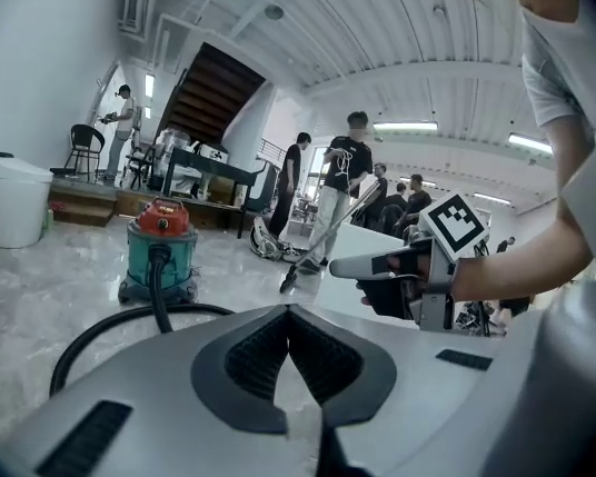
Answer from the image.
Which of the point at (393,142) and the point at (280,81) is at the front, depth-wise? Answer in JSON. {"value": "point at (280,81)"}
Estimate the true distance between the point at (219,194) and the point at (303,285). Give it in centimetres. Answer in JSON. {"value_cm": 182}
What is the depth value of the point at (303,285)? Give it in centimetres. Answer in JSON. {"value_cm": 135}
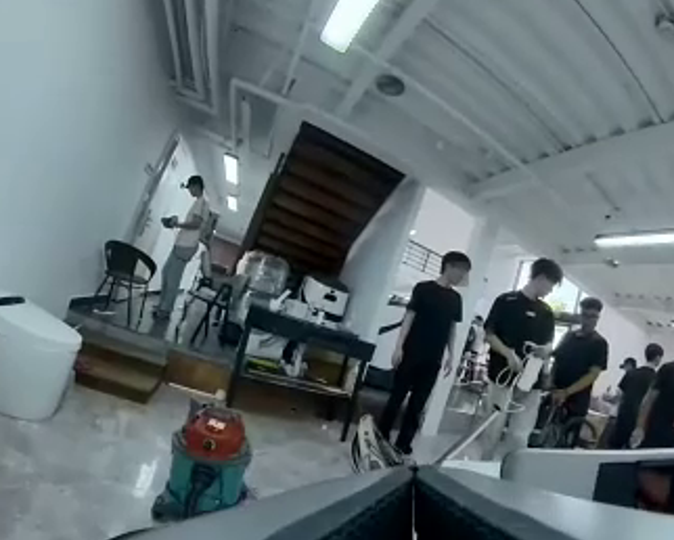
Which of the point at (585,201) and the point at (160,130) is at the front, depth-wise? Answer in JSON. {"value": "point at (585,201)"}
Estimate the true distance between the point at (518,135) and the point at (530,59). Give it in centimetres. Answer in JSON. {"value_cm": 80}
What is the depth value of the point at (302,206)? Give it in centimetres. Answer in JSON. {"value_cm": 415}
